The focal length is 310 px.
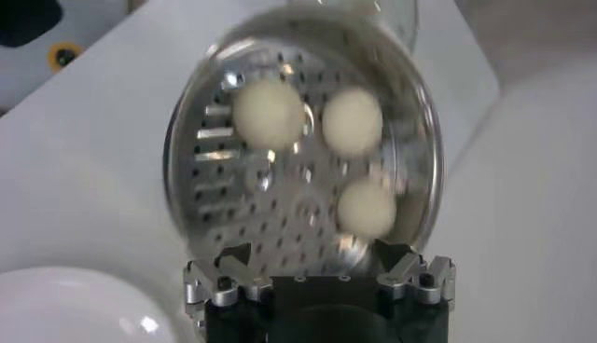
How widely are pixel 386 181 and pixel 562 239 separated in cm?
29.6

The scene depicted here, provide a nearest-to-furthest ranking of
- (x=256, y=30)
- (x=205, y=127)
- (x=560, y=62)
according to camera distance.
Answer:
(x=256, y=30) → (x=205, y=127) → (x=560, y=62)

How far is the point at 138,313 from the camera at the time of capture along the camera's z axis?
16.10 inches

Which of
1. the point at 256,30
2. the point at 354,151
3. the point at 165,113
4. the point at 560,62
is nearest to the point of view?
the point at 256,30

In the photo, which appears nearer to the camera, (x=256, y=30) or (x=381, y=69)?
(x=256, y=30)

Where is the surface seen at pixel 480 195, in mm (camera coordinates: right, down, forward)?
(352, 35, 598)

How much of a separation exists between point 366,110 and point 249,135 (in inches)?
5.45

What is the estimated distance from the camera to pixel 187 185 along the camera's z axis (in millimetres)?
298

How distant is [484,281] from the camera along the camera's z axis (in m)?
0.49

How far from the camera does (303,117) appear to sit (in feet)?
1.05

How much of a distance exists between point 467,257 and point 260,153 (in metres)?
0.42

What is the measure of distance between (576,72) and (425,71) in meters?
0.32

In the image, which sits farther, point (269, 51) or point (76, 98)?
point (76, 98)

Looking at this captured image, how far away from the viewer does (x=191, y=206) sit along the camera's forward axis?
29.9cm

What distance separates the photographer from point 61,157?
37.9cm

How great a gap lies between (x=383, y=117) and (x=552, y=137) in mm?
414

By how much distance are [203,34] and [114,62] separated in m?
0.13

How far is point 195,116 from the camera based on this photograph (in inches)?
11.71

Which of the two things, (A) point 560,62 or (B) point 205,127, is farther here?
(A) point 560,62

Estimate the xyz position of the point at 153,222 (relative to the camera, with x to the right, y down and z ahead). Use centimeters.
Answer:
(-20.5, 6.3, 42.6)

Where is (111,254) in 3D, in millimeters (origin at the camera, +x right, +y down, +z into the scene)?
(-251, 103, 404)

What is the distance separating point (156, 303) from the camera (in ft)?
1.39

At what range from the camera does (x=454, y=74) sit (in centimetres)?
67.6
